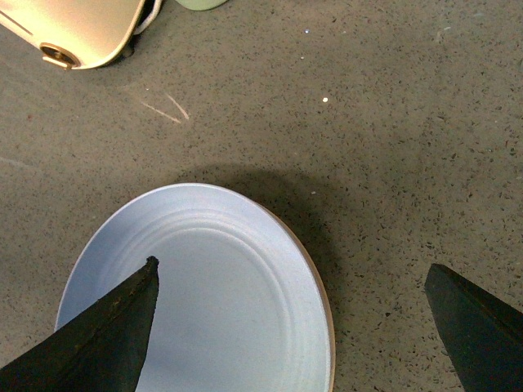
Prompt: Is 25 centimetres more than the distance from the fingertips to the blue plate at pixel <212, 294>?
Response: yep

